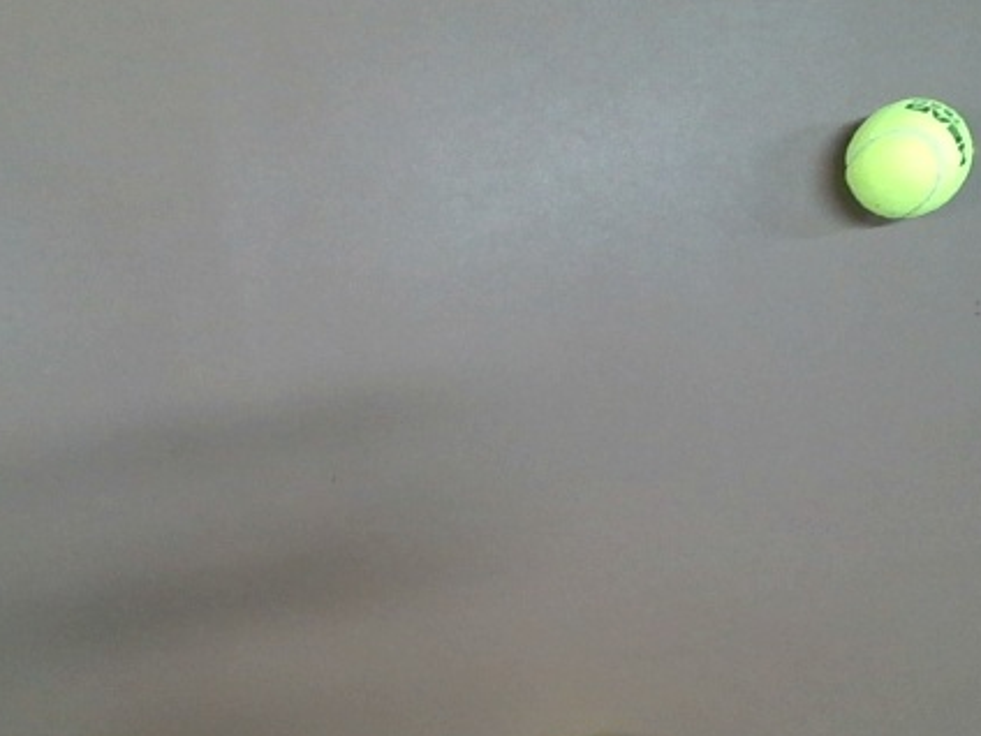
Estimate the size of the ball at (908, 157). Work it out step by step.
True size ~ 6.4 cm
Edge pixels: (890, 104), (926, 211)
Apparent size = sqrt((926 - 890)**2 + (211 - 104)**2) = 113 px
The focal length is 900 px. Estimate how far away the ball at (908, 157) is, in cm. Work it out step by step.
Depth = focal length * true size / apparent size = 900 * 6.4 / 113 = 51.0 cm
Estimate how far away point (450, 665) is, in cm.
62.0
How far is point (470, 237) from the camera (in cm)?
55.7
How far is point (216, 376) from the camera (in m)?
0.57
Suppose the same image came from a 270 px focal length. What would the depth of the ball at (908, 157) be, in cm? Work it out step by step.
Depth = focal length * true size / apparent size = 270 * 6.4 / 113 = 15.3 cm
